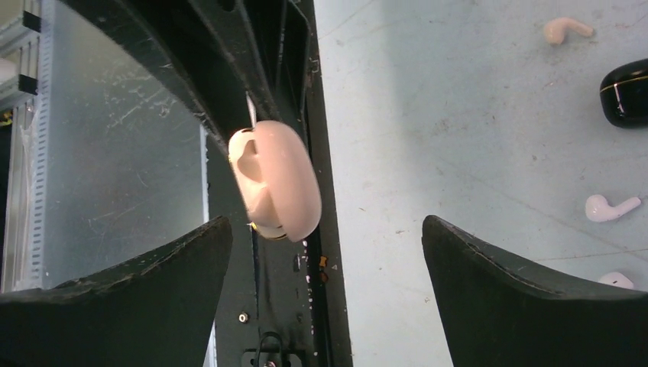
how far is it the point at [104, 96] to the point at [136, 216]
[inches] 7.9 inches
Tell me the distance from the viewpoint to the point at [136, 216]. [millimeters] 422 millimeters
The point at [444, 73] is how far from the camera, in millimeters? 283 millimeters
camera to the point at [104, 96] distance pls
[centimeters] 48.3 centimeters
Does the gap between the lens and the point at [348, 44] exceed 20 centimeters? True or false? true
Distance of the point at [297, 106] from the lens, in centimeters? 17.0 centimeters
